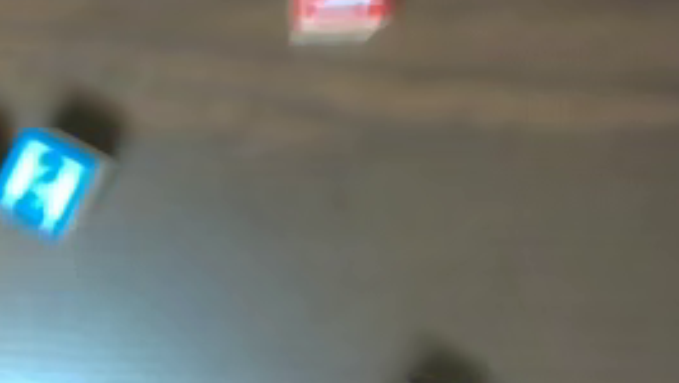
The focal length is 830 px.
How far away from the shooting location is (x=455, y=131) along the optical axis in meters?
0.319

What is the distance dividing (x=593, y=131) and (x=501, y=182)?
0.119 ft

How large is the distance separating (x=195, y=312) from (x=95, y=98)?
9.1 cm

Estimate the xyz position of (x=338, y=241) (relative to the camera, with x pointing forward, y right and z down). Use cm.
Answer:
(31.8, -0.2, 1.8)

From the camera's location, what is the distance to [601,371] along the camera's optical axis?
1.073 feet

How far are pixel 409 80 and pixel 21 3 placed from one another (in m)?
0.151

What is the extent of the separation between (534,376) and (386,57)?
12.8 centimetres

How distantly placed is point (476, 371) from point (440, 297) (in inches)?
1.19

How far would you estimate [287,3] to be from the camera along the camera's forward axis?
312 millimetres

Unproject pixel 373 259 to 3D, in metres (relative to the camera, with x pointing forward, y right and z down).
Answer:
(0.319, 0.011, 0.025)

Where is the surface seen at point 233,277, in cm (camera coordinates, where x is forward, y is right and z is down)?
(31.6, -4.1, 3.3)

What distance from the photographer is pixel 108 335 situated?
314 mm

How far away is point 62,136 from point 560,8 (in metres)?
0.188

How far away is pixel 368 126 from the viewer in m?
0.317

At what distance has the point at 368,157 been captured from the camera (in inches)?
12.49

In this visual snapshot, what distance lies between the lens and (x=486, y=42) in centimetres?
31.8

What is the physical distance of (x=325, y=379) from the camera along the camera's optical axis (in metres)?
0.321

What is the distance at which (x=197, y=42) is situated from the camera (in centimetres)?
31.0
